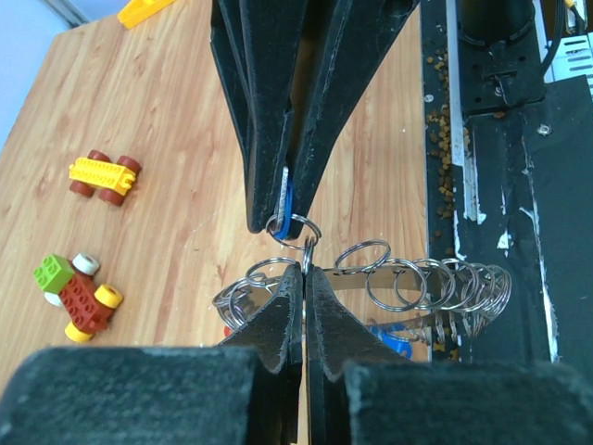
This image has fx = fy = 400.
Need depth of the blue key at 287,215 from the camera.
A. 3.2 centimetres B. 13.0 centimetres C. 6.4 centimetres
B
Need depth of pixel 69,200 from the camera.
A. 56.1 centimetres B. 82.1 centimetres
A
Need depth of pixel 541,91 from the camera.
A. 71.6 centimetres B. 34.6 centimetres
B
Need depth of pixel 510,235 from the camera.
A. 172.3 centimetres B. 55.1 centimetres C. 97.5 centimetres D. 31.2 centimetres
D
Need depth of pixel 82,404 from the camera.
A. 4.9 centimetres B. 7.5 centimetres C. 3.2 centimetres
C
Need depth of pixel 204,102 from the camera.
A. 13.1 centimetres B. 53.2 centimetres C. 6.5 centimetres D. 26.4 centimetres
B
